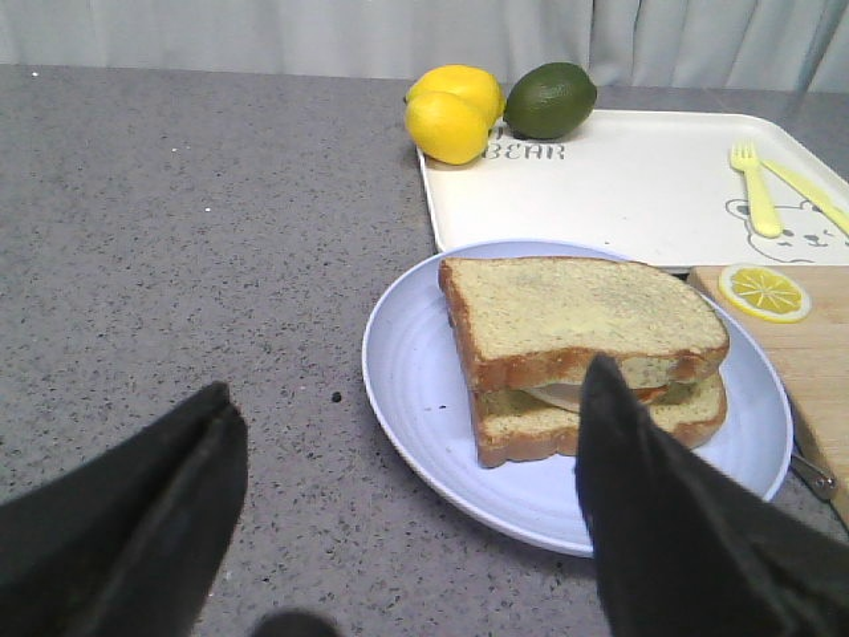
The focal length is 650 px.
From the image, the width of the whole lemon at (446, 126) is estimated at 0.053 m.
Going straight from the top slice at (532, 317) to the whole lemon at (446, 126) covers 0.255 m.
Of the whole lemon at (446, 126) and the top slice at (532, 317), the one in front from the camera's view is the top slice.
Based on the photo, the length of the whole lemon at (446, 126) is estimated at 0.075 m.
